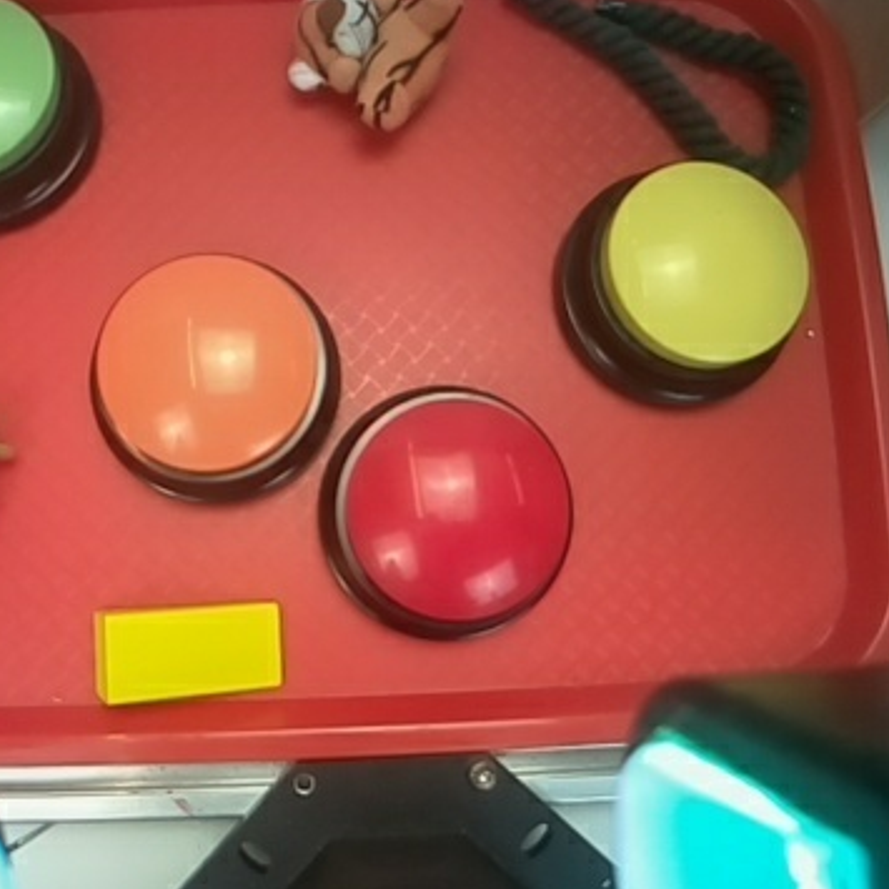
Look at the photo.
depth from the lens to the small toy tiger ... 28 cm.
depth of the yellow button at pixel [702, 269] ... 27 cm.
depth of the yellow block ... 28 cm.
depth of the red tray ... 29 cm.
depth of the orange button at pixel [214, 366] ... 26 cm.
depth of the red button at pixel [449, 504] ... 27 cm.
